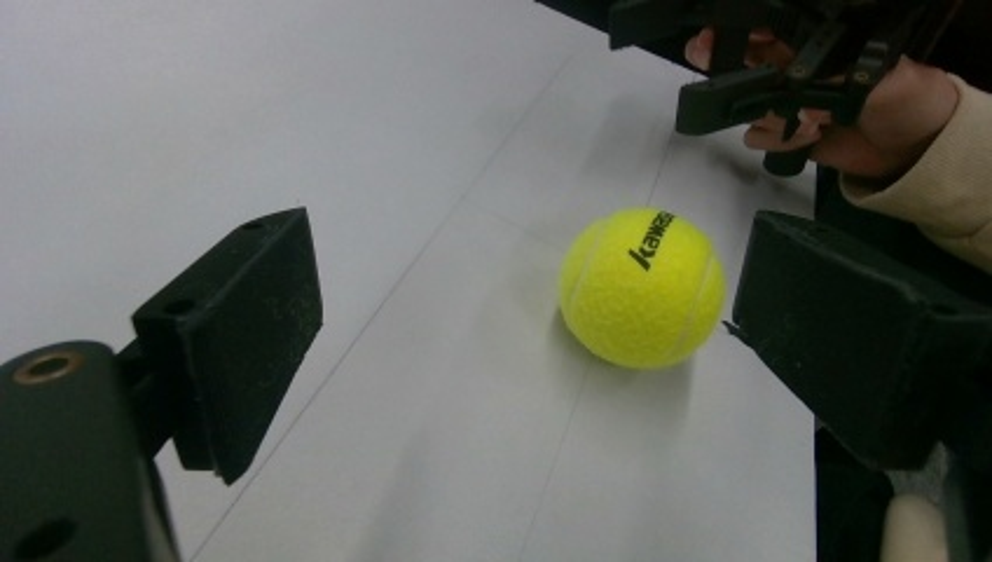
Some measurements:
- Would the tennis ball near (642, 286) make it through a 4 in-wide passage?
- Yes
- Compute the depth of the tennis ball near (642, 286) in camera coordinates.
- 18.5 cm
